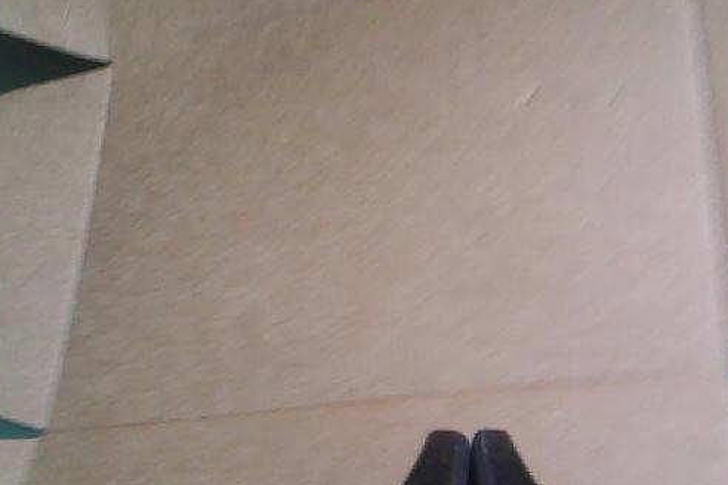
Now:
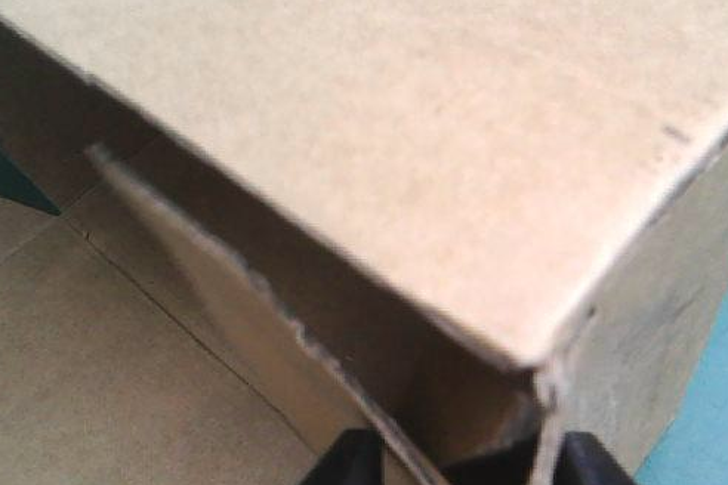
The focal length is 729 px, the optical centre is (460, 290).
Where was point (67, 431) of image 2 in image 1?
[66, 118]
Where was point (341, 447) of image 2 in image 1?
on the gripper
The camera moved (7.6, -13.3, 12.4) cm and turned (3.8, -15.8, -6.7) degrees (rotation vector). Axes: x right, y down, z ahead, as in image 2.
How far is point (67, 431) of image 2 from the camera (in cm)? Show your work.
In image 1: (66, 118)
Lens distortion: small
Corrected for the turn = (66, 118) rotated by (-3.8, 15.8, 6.7) degrees = (317, 153)
Disparity in y = 153 - 431 = -278 px
Pixels from centre = 153 - 290 = -137 px
Depth = (focal length * move down - pixels from centre * move ahead) / disparity = (729 * (-13.3) - (-137) * 12.4) / (-278) = (-9695.7 - (-1698.8)) / (-278) = -7996.9 / (-278) = 28.8 cm
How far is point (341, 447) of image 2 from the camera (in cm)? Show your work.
In image 1: it moves with the camera, so can't triangulate
Depth by eye ~ 10.9 cm
